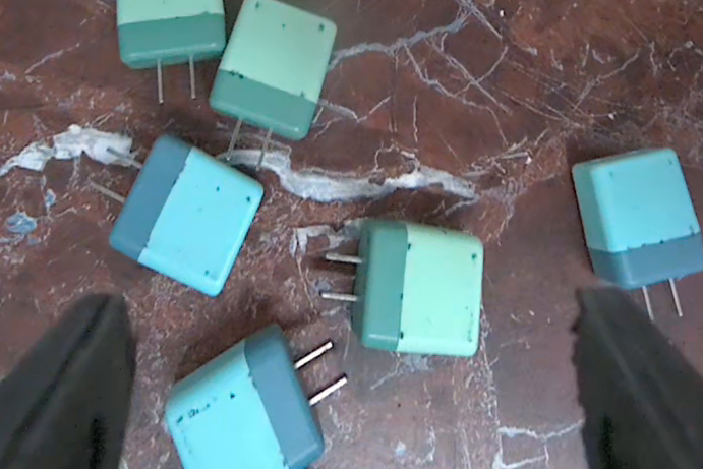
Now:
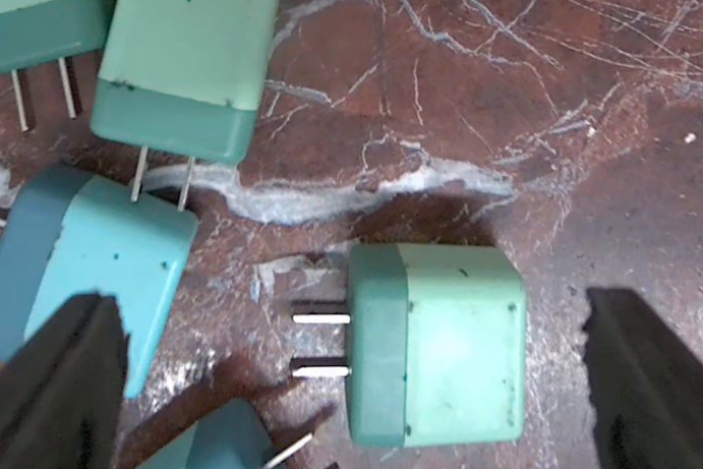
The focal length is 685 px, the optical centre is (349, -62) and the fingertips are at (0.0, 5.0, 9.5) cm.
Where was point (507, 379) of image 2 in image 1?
[469, 307]
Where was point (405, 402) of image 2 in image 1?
[400, 314]
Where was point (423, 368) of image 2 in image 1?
[413, 292]
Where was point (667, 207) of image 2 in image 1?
[577, 219]
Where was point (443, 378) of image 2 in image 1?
[426, 301]
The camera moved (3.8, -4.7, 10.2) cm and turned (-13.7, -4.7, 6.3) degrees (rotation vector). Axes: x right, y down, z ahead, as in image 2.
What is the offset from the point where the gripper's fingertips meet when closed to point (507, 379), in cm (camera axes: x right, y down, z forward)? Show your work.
Match in image 1: (469, 307)
Lens distortion: small
Without the rotation = (469, 307) rotated by (13.7, 4.7, -6.3) degrees = (543, 105)
Shift in y = 105 - 379 = -274 px
Pixels from centre = 105 - (-62) = 167 px
Depth = (focal length * move down - pixels from centre * move ahead) / shift = (685 * (-4.7) - 167 * 10.2) / (-274) = (-3219.5 - 1703.4) / (-274) = -4922.9 / (-274) = 18.0 cm
Right of the camera ~ 4.2 cm
Down from the camera ~ 10.9 cm
Offset = (right, down, depth) - fingertips = (4.2, 10.9, 18.0) - (0.0, 5.0, 9.5) = (4.2, 5.9, 8.5) cm
Between the fingers? no
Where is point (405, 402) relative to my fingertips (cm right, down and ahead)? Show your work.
Match in image 1: (400, 314)
Lens distortion: small
Without the rotation = (400, 314) rotated by (13.7, 4.7, -6.3) degrees = (479, 116)
Shift in y = 116 - 402 = -286 px
Pixels from centre = 116 - (-62) = 178 px
Depth = (focal length * move down - pixels from centre * move ahead) / shift = (685 * (-4.7) - 178 * 10.2) / (-286) = (-3219.5 - 1815.6) / (-286) = -5035.1 / (-286) = 17.6 cm
Right of the camera ~ 1.4 cm
Down from the camera ~ 11.2 cm
Offset = (right, down, depth) - fingertips = (1.4, 11.2, 17.6) - (0.0, 5.0, 9.5) = (1.4, 6.2, 8.1) cm
Between the fingers? no
